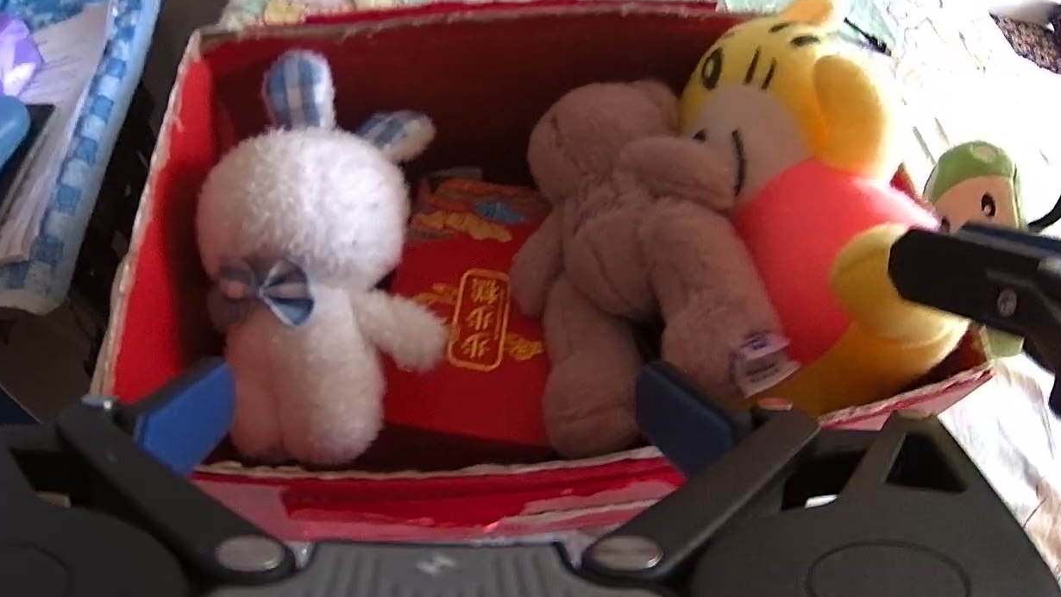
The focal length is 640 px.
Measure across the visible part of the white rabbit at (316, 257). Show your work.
Actual size ≈ 7.2 cm
Endpoints: (203, 265), (400, 252)
Size in the image = √((400 - 203)² + (265 - 252)²) = 197 px
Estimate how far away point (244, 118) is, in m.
0.289
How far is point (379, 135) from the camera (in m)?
0.277
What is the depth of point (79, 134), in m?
0.435
